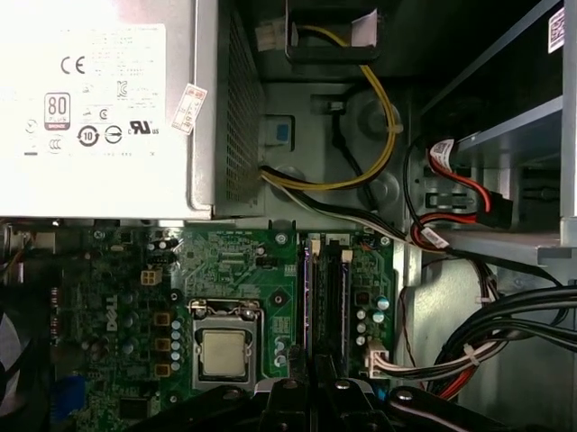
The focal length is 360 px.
| farther one between the grey power supply at column 100, row 100 and the CPU socket at column 224, row 352 | The CPU socket |
| the point at column 362, row 220 distance from lens | 25 centimetres |
| the point at column 510, row 212 depth | 17 centimetres |
